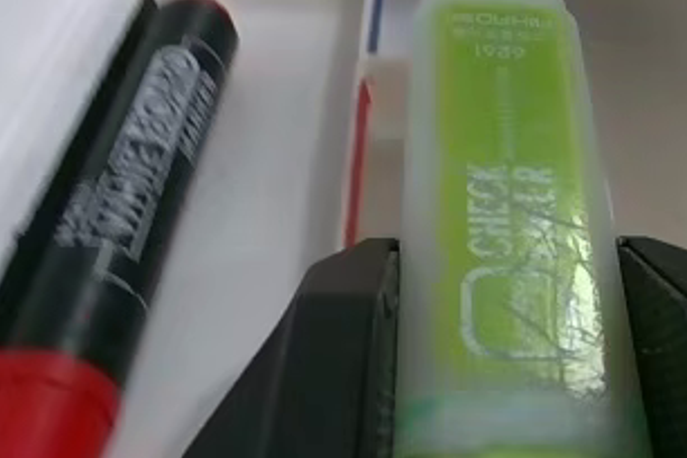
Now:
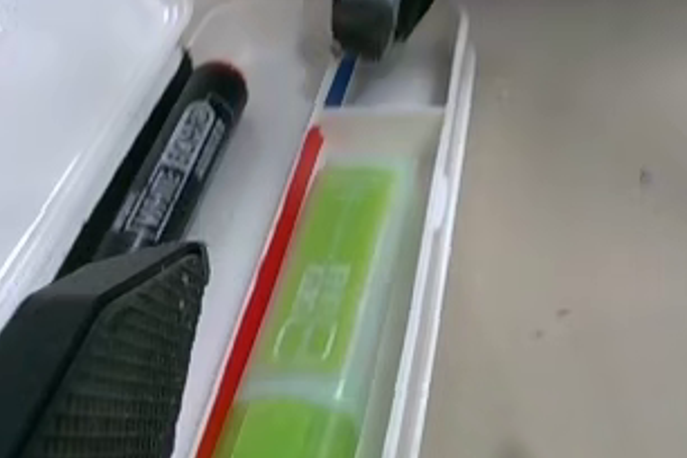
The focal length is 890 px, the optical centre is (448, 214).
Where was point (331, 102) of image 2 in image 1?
[371, 48]
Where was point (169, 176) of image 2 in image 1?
[141, 155]
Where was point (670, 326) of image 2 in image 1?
out of view
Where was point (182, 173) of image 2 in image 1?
[163, 151]
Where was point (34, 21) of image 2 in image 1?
out of view
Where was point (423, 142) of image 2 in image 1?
hidden
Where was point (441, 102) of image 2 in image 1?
hidden
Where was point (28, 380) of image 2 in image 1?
on the gripper
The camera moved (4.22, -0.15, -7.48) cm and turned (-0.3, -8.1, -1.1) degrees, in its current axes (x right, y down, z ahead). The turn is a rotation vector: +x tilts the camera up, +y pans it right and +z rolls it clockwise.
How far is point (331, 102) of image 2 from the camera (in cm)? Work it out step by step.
In image 1: (371, 48)
Lens distortion: small
With the camera's turn undone = (371, 48) rotated by (0.3, 8.1, 1.1) degrees = (500, 43)
Shift in x = 500 - 331 = 169 px
Pixels from centre = 500 - 448 = 52 px
Depth = (focal length * move right - pixels from centre * move ahead) / shift = (890 * 4.22 - 52 * (-7.48)) / 169 = (3755.8 - (-388.96)) / 169 = 4144.76 / 169 = 24.5 cm
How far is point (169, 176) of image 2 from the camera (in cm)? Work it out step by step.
In image 1: (141, 155)
Lens distortion: small
With the camera's turn undone = (141, 155) rotated by (0.3, 8.1, 1.1) degrees = (277, 148)
Shift in x = 277 - 169 = 108 px
Pixels from centre = 277 - 448 = -171 px
Depth = (focal length * move right - pixels from centre * move ahead) / shift = (890 * 4.22 - (-171) * (-7.48)) / 108 = (3755.8 - 1279.08) / 108 = 2476.72 / 108 = 22.9 cm
